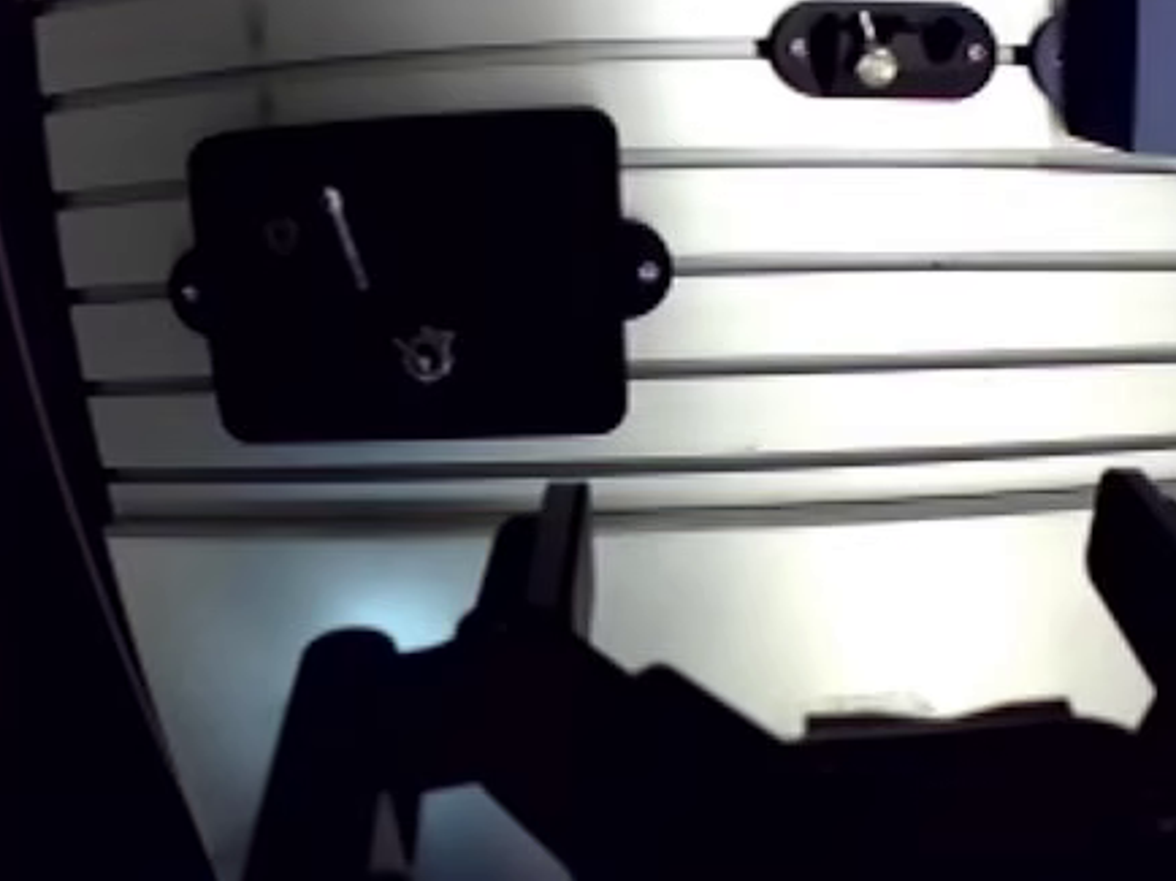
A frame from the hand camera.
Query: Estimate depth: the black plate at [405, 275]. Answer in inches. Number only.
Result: 18.4
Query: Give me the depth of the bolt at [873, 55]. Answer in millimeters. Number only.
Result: 435
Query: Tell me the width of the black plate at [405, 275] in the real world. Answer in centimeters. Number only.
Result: 15.2
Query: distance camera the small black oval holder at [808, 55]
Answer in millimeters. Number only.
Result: 437
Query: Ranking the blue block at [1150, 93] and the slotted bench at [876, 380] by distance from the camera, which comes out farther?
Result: slotted bench
